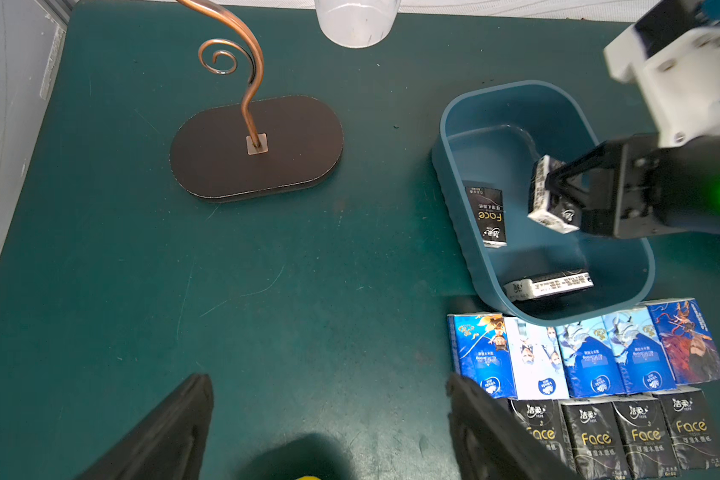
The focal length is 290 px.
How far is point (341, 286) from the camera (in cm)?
33.0
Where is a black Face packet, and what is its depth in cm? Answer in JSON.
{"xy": [539, 415], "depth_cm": 27.4}
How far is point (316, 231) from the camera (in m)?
0.346
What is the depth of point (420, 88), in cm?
39.4
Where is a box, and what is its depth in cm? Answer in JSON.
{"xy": [483, 362], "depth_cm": 28.4}
